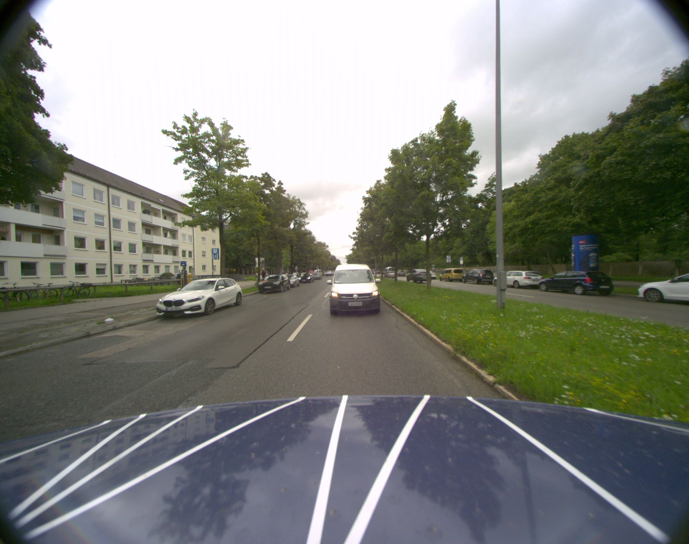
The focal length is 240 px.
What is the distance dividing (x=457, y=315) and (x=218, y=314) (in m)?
9.32

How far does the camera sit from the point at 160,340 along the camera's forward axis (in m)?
6.48

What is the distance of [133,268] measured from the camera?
33.9 meters

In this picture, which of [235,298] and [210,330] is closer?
[210,330]

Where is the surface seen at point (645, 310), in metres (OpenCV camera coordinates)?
(11.21, 1.36, 9.06)

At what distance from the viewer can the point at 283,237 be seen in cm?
2965

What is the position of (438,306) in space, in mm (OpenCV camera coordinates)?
(3383, 1173, 8803)

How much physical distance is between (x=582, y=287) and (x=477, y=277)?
12139 millimetres

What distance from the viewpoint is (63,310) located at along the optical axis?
424 inches

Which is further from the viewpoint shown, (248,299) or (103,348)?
(248,299)

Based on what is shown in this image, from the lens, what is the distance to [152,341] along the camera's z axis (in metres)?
6.44

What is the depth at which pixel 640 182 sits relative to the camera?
1079cm

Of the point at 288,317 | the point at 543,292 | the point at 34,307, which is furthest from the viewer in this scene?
the point at 543,292

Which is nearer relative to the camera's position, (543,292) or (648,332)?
(648,332)

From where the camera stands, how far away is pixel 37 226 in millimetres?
22670

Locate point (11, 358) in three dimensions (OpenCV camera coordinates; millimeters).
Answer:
(-7259, 1828, 5249)

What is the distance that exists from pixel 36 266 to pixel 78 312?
25.1m

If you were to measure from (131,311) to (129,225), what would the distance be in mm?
32685

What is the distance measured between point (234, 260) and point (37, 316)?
5781 centimetres

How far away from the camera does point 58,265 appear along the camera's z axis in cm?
2532

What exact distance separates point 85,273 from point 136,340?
1235 inches

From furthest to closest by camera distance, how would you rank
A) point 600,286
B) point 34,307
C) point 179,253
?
1. point 179,253
2. point 600,286
3. point 34,307

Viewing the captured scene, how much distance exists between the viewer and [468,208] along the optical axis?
1033cm
